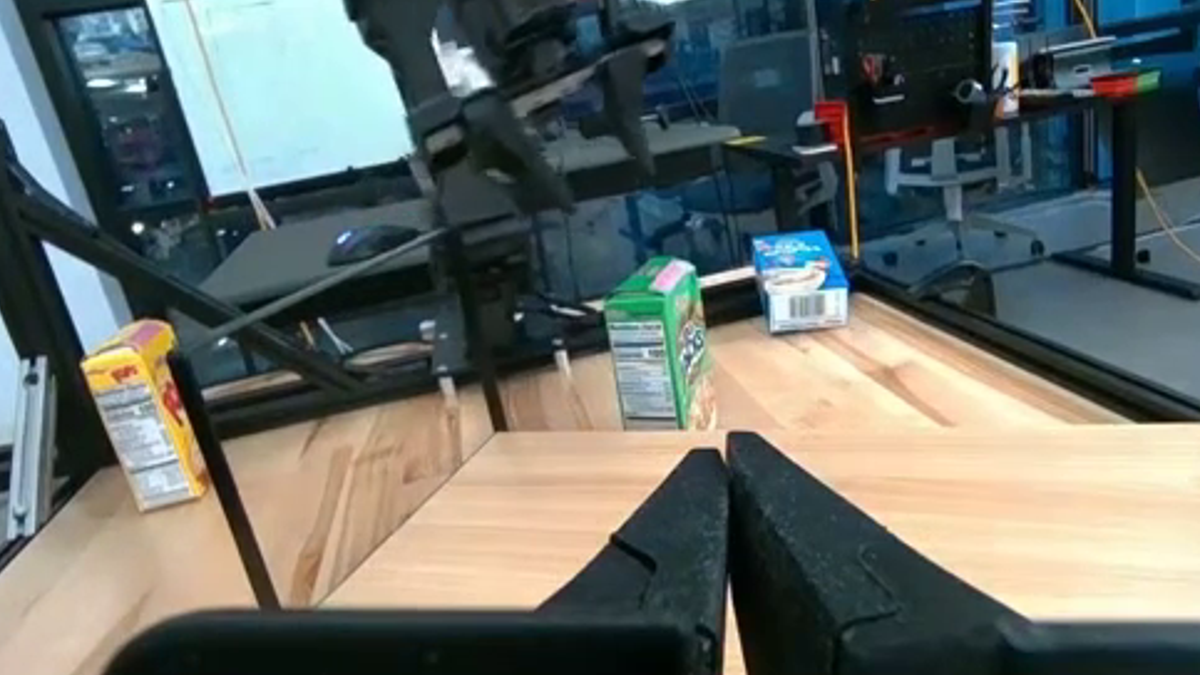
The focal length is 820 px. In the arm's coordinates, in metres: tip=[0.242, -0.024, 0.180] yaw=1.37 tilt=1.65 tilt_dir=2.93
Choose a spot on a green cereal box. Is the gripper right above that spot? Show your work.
Green cereal box: pixel (654, 301)
Going straight down, the gripper lands: below the image
Gap right in the image ≈ -0.020 m
Gap up in the image ≈ 0.381 m
Image right, in the arm's axes = (cos(yaw), sin(yaw)) = (cos(1.37), sin(1.37)) = (0.199, 0.980)
Image up, in the arm's axes = (-sin(yaw), cos(yaw)) = (-0.980, 0.199)
Move = gap right × image right + gap up × image up = -0.020 × (0.199, 0.980) + 0.381 × (-0.980, 0.199) = (-0.377, 0.056) m
New position = tip + move = (0.242, -0.024) + (-0.377, 0.056) = (-0.135, 0.032) m
Length of the move = √((-0.377)² + 0.056²) = 0.381 m
Lined up (within 0.02 m)? 0.381 ≥ 0.02, so no
